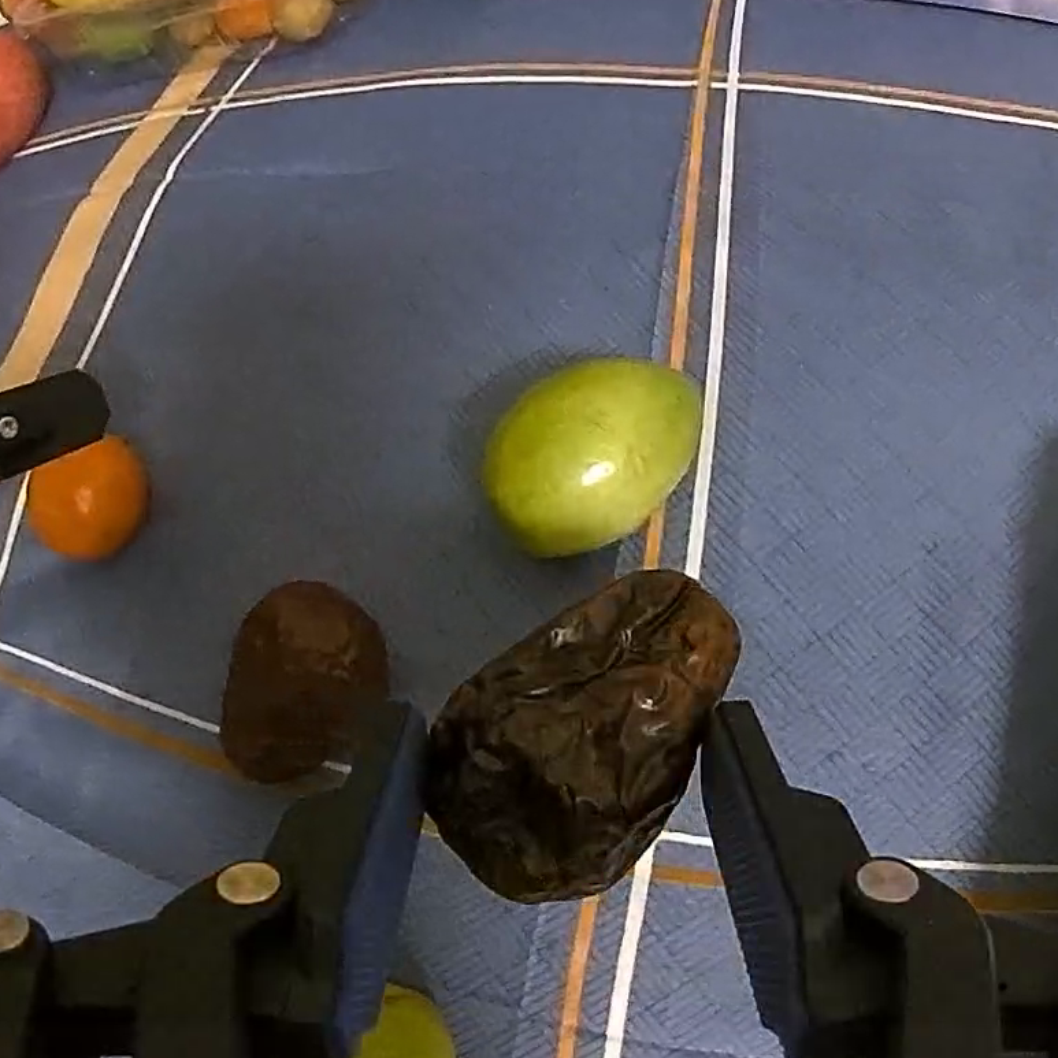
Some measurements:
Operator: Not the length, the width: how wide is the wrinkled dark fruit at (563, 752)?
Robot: Around 1.2 inches
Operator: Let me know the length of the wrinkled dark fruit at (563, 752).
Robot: Around 2.1 inches
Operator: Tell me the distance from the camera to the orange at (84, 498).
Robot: Around 7.6 inches
